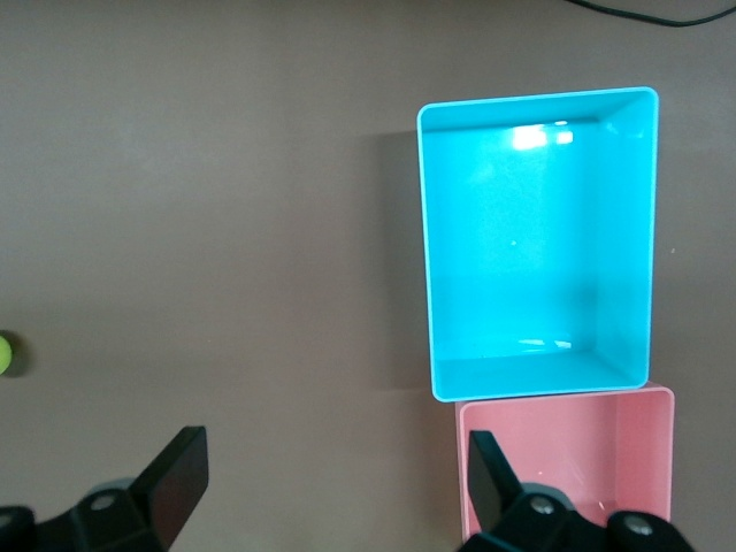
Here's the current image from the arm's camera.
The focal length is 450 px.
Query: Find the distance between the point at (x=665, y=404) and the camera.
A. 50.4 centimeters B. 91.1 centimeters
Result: A.
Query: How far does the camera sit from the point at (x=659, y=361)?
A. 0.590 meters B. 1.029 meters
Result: A.
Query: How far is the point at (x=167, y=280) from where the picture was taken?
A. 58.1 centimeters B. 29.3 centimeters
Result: A.
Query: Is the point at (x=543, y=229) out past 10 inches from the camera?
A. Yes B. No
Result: A.
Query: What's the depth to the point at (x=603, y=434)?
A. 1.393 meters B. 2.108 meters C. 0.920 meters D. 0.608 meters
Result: D.
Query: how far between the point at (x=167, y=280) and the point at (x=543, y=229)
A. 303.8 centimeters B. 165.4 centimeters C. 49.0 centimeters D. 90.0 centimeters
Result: C.
